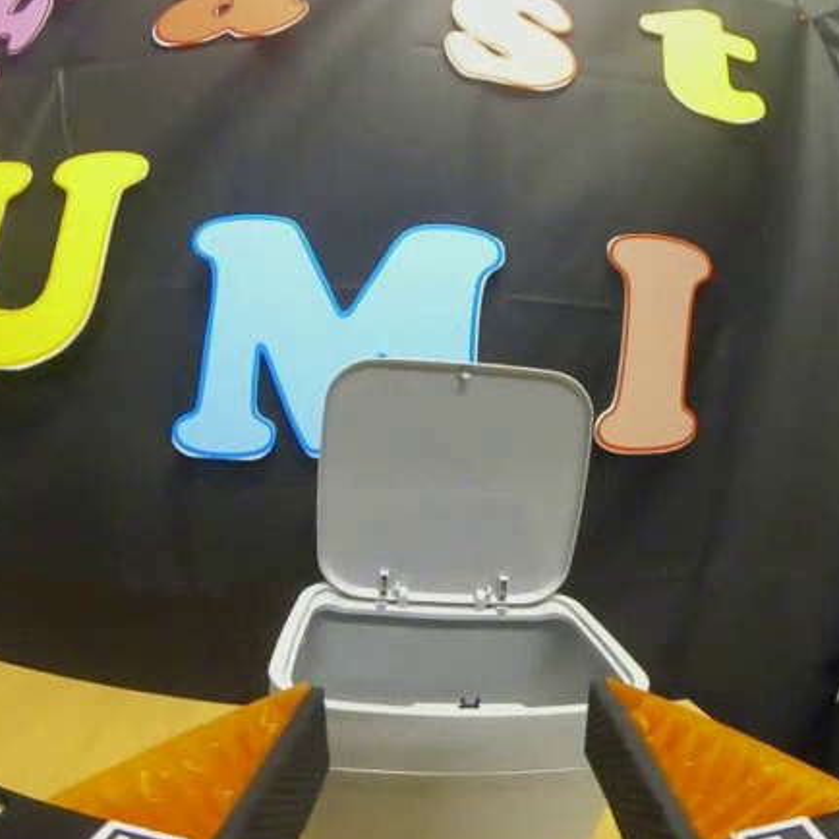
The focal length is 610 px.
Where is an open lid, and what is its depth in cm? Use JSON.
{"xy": [455, 482], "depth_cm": 42.1}
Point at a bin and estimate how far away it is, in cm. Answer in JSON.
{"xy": [451, 789], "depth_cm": 25.5}
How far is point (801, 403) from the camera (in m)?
0.726
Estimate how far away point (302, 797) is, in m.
0.112
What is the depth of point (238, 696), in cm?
65.2
